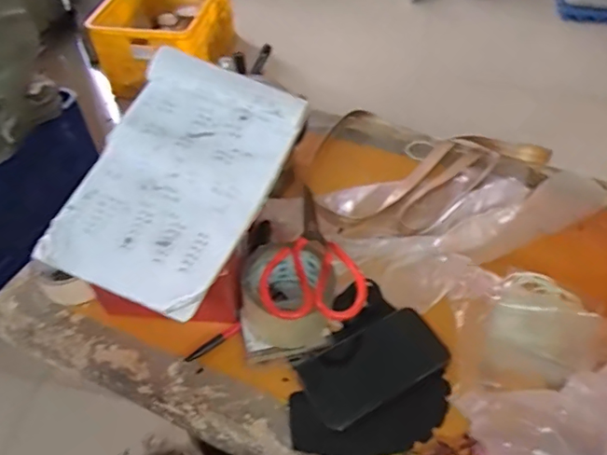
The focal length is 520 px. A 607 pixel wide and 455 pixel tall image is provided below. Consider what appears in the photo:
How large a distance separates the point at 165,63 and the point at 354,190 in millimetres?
289

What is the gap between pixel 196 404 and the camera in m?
0.534

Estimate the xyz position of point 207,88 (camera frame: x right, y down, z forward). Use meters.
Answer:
(-0.108, -0.157, 0.586)

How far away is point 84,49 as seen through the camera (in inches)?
99.12

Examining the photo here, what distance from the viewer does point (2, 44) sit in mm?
1132

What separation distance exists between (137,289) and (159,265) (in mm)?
33

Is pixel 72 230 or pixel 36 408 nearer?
pixel 72 230

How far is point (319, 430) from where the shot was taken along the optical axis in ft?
1.632

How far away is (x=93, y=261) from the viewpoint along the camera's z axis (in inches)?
20.56

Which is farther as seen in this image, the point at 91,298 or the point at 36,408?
the point at 36,408

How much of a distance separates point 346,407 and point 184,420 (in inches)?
6.66

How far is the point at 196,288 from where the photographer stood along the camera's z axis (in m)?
0.490

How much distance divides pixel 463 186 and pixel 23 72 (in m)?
1.038

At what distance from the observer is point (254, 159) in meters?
0.572

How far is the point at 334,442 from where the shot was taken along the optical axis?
0.492 metres

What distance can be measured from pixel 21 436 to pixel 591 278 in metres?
1.272

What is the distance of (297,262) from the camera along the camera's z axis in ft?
1.841

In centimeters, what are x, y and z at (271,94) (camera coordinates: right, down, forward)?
(-3.5, -14.7, 57.2)

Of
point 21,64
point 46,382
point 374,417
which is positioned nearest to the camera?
point 374,417

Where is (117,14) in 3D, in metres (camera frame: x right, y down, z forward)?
(-0.786, -0.898, 2.188)

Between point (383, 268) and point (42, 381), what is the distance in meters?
1.090

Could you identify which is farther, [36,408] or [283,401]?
[36,408]

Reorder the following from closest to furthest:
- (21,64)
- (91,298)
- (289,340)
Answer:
(289,340) < (91,298) < (21,64)
